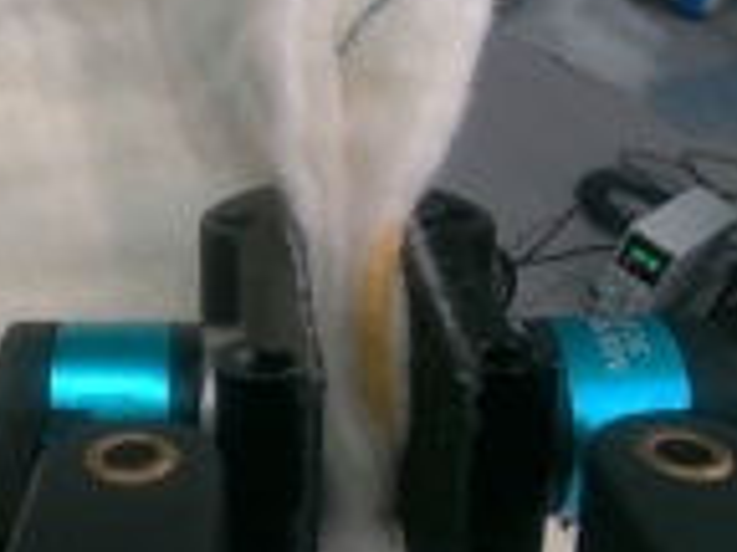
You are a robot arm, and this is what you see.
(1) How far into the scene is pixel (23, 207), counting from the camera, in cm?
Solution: About 16.1 cm from the camera.
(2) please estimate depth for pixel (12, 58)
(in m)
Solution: Looks like 0.163 m.
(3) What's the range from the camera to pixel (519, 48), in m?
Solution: It's about 2.379 m away.
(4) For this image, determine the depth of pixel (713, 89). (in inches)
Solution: Pixel (713, 89) sits about 96.5 in away.
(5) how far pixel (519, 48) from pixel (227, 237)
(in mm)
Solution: About 2350 mm apart.
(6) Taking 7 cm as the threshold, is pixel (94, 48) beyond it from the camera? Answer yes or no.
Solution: Yes
